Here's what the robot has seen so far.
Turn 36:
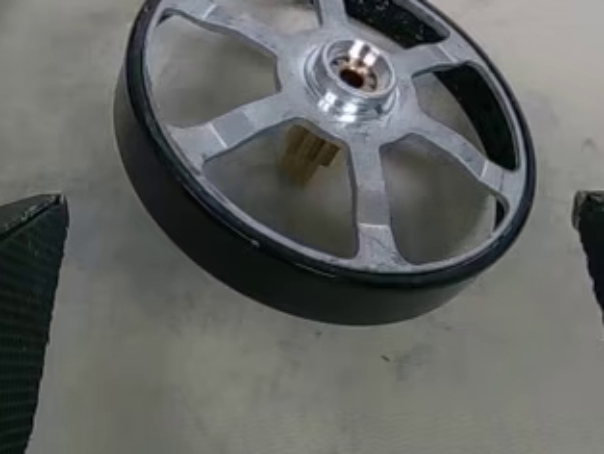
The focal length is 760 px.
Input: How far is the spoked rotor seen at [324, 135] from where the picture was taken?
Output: 5.3 inches
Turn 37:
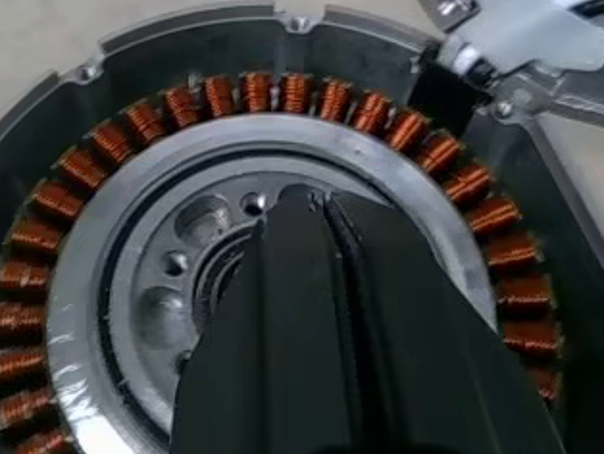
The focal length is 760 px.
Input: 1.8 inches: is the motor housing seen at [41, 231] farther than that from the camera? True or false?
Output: True
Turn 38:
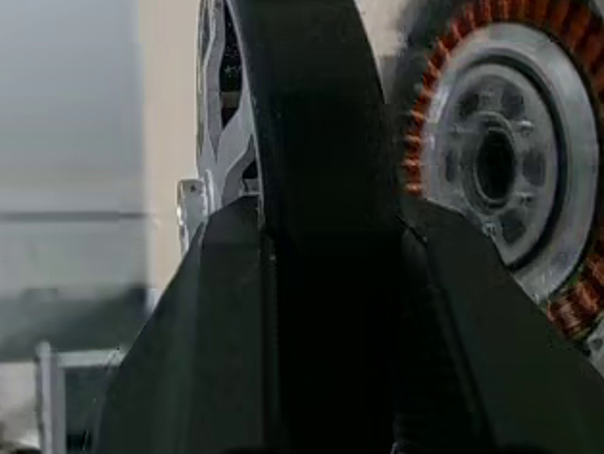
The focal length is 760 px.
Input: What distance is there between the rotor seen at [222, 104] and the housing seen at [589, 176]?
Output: 2.7 inches
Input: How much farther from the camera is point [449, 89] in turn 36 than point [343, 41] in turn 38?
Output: 2.8 inches
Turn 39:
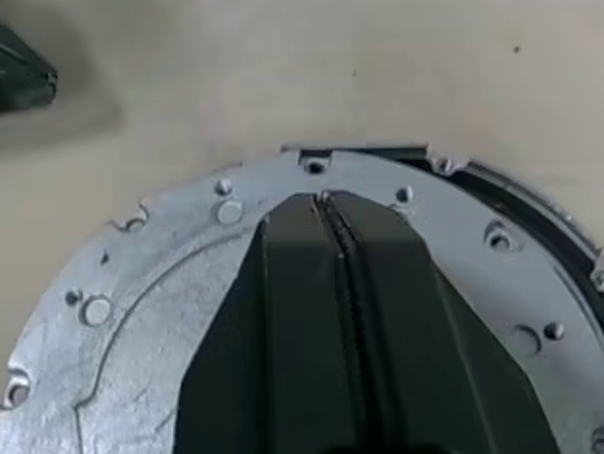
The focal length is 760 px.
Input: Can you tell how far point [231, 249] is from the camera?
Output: 4.7 inches
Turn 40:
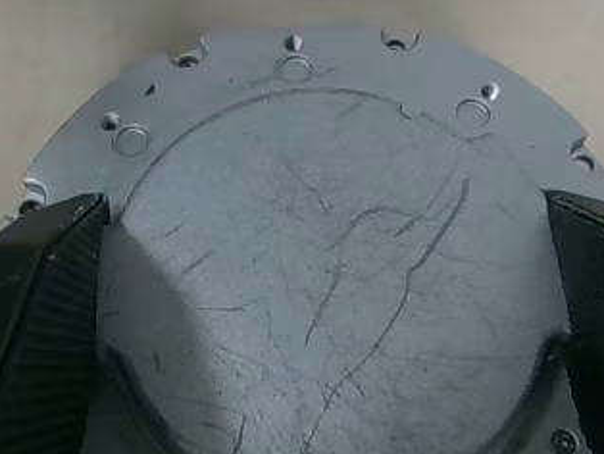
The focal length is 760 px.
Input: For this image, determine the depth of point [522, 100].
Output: 4.3 inches
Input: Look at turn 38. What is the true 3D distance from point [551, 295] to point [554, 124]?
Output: 1.3 inches
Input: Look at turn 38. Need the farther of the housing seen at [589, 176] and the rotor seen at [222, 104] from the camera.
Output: The housing
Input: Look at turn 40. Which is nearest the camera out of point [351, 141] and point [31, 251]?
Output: Point [31, 251]
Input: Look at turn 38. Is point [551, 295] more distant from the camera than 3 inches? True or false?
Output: True
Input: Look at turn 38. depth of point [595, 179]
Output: 5.5 inches
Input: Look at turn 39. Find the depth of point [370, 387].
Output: 2.5 inches
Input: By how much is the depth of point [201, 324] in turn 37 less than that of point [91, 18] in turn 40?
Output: 1.9 inches
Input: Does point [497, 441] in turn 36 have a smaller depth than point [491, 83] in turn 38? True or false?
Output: True
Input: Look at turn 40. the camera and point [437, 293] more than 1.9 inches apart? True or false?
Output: True
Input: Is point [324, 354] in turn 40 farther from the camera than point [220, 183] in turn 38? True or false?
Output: False
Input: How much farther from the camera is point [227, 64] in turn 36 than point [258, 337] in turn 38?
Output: 3.7 inches
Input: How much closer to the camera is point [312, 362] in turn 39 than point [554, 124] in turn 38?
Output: 3.3 inches
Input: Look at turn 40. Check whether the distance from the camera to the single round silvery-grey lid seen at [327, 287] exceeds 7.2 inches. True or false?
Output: False
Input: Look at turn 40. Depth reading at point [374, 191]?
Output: 3.9 inches
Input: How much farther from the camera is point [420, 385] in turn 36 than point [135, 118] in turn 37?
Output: 0.8 inches
